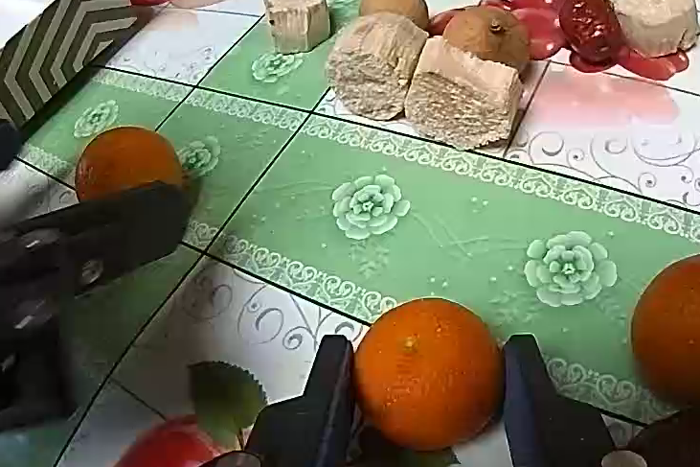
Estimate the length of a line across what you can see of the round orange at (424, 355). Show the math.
Actual size ≈ 3.0 cm
Opposite edges: (412, 300), (445, 447)
Size in pixels = √((445 - 412)² + (447 - 300)²) = 151 px
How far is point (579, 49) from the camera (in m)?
0.185
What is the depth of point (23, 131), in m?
0.223
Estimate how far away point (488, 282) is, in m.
0.144
